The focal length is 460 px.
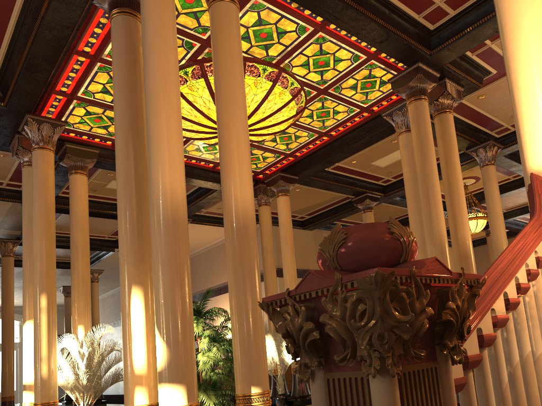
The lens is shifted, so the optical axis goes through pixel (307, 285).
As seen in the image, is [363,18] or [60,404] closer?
[363,18]

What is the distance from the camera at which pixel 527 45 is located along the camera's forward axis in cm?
263

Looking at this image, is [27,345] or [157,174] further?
[27,345]

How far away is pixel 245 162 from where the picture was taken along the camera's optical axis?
5.03 m

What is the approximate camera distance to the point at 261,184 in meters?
12.4

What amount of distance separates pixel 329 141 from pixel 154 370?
25.4ft

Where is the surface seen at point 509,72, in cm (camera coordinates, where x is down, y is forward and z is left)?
(-127, 275, -119)

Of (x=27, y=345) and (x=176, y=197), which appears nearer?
(x=176, y=197)

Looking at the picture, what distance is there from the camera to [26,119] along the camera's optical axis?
8.05 meters

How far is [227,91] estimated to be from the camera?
509 centimetres

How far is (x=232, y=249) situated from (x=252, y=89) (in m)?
4.32

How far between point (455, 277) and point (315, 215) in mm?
15824

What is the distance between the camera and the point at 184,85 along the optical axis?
25.5ft

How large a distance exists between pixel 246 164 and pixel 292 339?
4.05m

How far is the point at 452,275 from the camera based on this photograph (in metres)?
1.23

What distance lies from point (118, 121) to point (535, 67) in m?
4.28

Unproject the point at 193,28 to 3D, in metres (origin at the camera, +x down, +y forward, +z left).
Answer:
(-3.81, 6.83, 1.73)

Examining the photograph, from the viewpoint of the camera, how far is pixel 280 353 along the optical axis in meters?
11.1

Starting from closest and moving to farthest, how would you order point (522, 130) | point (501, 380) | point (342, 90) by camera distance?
point (501, 380) < point (522, 130) < point (342, 90)

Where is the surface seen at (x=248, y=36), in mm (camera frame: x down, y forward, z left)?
(-3847, 7110, 962)

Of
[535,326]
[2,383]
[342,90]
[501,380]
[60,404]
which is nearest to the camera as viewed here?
[501,380]

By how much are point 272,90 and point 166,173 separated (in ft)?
14.6

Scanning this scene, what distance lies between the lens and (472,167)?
13.0 metres
